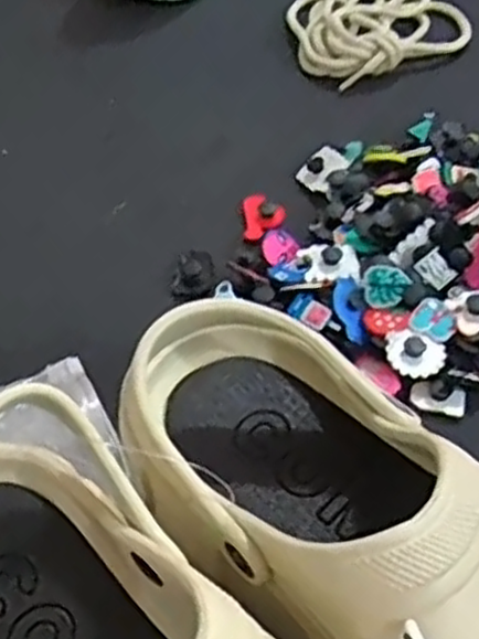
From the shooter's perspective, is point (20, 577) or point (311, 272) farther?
point (311, 272)

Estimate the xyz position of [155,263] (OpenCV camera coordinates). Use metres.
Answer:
(-0.050, -0.033, 0.479)

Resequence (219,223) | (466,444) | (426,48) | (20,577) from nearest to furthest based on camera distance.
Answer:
(20,577)
(466,444)
(219,223)
(426,48)

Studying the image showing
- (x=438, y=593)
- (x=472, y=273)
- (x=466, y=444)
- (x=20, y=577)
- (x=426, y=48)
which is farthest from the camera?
(x=426, y=48)

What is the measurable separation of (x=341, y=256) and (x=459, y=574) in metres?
0.24

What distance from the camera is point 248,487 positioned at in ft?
1.03

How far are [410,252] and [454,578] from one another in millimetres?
241

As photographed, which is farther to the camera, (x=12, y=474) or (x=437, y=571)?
(x=12, y=474)

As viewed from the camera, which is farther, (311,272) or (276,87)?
(276,87)

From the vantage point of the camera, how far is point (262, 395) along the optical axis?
34.2cm

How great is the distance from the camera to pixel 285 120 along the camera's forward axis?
0.57m

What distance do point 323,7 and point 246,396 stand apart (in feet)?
1.32

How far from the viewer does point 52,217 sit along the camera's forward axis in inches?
20.86

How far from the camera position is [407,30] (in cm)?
61.7

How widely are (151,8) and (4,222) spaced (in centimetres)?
25.6

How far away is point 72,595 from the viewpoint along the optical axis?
0.919 feet

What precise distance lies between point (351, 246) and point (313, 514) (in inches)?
7.60

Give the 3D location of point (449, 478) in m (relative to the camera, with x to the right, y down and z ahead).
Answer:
(0.066, 0.050, 0.254)

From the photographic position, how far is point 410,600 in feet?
0.75

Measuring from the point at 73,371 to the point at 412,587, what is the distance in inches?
9.46

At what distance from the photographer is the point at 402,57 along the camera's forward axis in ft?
1.91

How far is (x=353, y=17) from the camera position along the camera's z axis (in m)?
0.61

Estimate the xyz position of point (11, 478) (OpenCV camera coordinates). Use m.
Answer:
(-0.085, 0.059, 0.298)
